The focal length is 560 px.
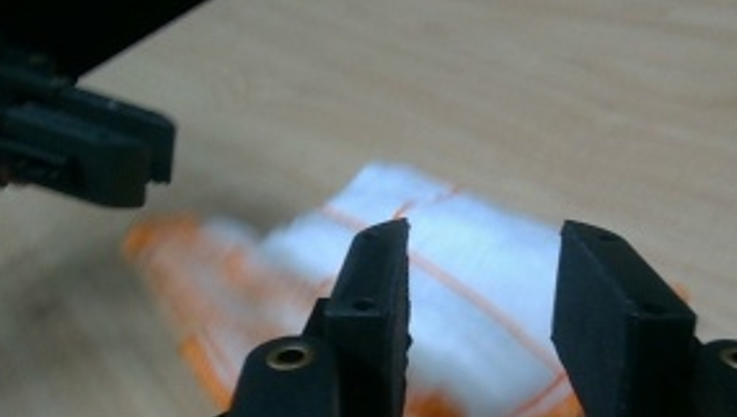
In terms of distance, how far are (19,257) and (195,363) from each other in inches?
7.16

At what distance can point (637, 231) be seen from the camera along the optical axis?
0.207m

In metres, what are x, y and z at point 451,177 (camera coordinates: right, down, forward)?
(0.040, -0.015, 0.267)

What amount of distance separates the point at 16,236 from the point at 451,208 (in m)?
0.282

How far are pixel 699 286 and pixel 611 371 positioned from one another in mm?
133

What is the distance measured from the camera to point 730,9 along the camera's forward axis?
0.953 ft

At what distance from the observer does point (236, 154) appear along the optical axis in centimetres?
35.0

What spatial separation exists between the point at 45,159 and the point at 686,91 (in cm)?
26.0

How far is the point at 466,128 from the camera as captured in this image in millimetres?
291

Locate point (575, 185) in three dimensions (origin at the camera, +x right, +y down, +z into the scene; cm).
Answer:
(8.9, -1.0, 23.6)

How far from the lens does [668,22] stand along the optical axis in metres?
0.300

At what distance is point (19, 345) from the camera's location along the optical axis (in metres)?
0.287

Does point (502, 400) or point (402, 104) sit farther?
point (402, 104)

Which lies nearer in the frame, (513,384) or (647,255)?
(513,384)

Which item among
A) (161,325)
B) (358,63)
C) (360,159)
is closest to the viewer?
(161,325)

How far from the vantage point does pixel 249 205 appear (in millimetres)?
305

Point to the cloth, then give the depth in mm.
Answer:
(451, 211), 235 mm

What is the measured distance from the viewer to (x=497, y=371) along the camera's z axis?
0.560 ft
